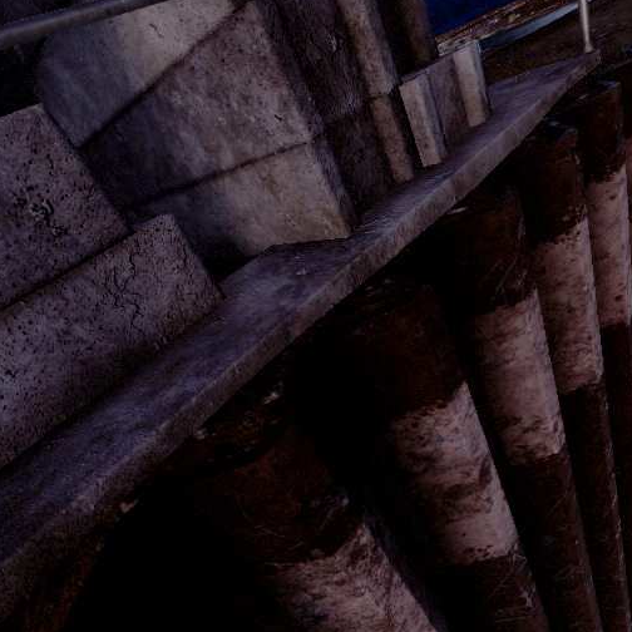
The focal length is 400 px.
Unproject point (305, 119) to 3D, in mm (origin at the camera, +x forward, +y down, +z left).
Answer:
(1225, -599, 30)

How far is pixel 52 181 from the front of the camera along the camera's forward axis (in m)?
1.09

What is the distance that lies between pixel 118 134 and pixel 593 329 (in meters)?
2.44

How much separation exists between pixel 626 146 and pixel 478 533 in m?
2.06

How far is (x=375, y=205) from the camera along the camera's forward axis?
158 centimetres

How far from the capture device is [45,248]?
110cm

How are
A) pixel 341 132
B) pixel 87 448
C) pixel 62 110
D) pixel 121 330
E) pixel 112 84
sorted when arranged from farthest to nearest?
pixel 62 110, pixel 112 84, pixel 341 132, pixel 121 330, pixel 87 448

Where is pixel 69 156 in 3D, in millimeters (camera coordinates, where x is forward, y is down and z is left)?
(1104, -428, 656)

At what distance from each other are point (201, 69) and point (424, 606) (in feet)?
6.10

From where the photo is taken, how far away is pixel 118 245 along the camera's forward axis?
1.21 metres

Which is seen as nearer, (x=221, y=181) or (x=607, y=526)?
(x=221, y=181)

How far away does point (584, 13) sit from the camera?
2.16 m

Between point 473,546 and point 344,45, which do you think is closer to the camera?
point 344,45

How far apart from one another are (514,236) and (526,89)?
137 centimetres

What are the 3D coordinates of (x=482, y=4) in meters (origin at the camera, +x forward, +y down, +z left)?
(15.81, -12.55, -6.71)

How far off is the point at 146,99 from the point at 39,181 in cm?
77

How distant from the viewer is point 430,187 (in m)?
1.47

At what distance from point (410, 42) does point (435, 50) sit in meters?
0.14

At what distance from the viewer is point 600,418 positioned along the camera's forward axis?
82.1 inches

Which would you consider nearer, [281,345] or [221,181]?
[281,345]

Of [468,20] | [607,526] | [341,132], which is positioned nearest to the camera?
[341,132]

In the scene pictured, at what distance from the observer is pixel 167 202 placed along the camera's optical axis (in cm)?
208

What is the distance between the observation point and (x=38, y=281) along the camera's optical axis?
43.2 inches
